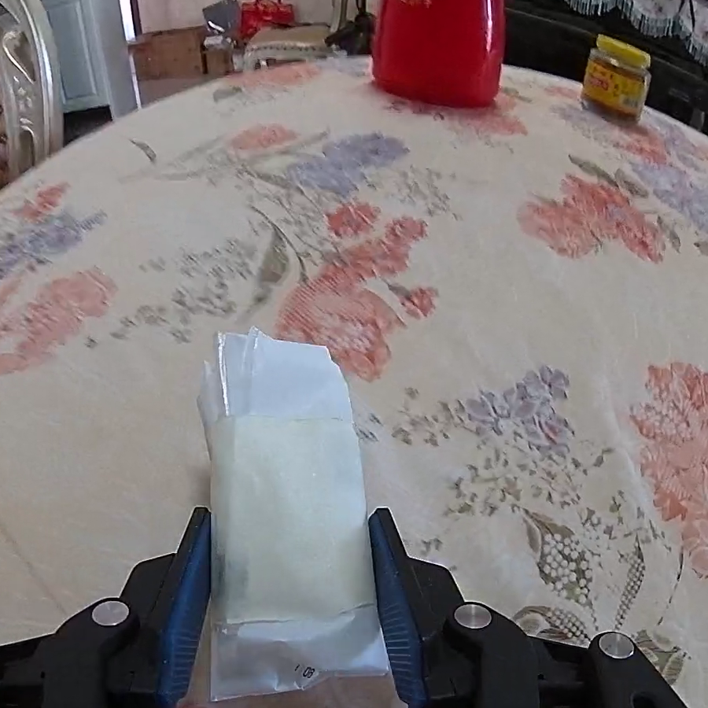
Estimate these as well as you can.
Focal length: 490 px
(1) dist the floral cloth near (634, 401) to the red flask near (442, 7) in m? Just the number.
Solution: 0.391
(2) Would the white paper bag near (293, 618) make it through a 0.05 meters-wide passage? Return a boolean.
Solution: true
